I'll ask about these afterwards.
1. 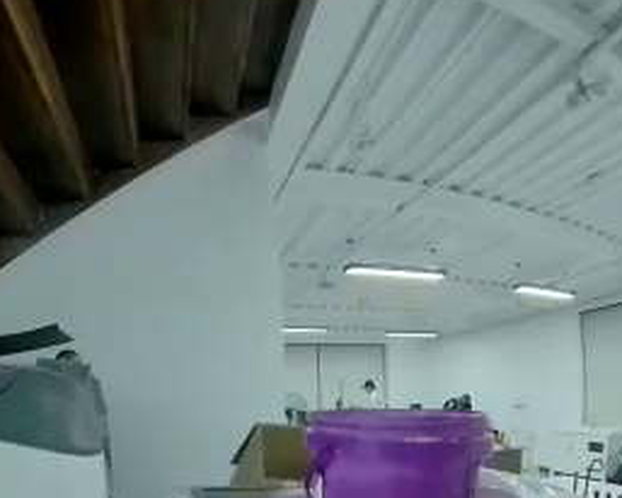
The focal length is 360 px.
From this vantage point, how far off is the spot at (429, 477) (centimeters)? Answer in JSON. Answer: {"answer_cm": 25}
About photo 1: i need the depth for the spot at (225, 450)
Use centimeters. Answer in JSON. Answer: {"answer_cm": 146}
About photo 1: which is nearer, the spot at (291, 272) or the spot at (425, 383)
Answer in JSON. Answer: {"answer": "spot at (291, 272)"}
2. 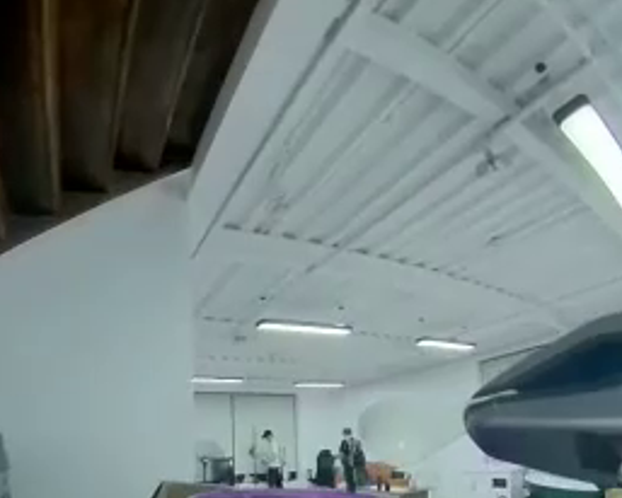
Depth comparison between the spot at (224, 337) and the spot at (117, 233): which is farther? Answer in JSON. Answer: {"answer": "spot at (224, 337)"}
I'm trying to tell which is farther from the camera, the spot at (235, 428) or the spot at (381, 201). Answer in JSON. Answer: {"answer": "spot at (235, 428)"}
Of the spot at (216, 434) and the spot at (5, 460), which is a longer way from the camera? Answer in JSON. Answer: {"answer": "spot at (216, 434)"}
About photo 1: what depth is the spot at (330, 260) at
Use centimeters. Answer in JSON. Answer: {"answer_cm": 428}
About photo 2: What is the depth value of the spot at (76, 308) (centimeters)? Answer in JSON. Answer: {"answer_cm": 135}
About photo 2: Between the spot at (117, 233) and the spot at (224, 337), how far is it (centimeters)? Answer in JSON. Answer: {"answer_cm": 280}
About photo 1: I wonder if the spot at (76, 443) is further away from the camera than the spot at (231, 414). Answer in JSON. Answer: {"answer": false}
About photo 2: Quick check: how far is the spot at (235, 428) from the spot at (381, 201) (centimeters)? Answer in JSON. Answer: {"answer_cm": 354}
